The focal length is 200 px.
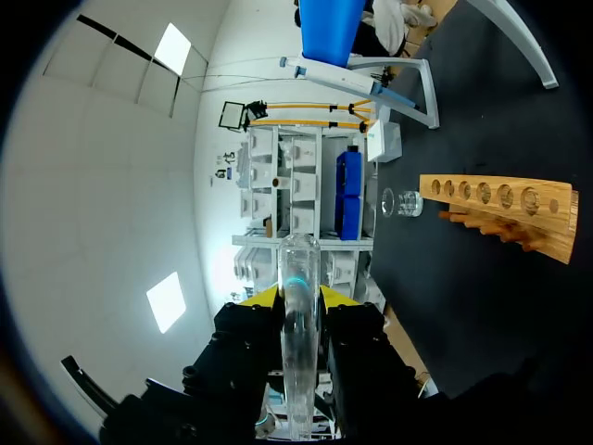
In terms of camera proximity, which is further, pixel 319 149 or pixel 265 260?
pixel 265 260

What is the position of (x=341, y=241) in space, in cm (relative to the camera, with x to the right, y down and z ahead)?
(40.6, 24.7, 190.1)

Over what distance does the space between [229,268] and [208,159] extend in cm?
154.6

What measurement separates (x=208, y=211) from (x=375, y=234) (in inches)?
93.41

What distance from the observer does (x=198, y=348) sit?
90.26 inches

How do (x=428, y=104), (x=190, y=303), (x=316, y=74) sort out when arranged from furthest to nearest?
(x=190, y=303)
(x=428, y=104)
(x=316, y=74)

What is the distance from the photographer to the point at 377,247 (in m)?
0.681

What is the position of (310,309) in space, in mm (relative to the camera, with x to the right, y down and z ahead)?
(6, 54, 106)

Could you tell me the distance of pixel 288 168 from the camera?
1807 millimetres

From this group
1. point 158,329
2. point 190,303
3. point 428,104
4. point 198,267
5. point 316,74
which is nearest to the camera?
point 316,74

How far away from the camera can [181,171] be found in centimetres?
211.8

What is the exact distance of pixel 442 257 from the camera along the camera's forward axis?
0.293 metres

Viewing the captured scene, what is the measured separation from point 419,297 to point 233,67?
3.205 meters

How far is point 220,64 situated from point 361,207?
2858 millimetres

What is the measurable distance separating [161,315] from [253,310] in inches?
96.05

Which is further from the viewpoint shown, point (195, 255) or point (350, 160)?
point (195, 255)

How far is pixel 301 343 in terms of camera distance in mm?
103

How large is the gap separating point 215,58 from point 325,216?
9.754ft

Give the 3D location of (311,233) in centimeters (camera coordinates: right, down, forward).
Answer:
(11.2, 16.5, 194.1)

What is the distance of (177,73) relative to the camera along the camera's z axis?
154.2 cm

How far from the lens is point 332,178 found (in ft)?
7.670

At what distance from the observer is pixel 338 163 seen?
2200 mm

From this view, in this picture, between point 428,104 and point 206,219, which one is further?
point 206,219
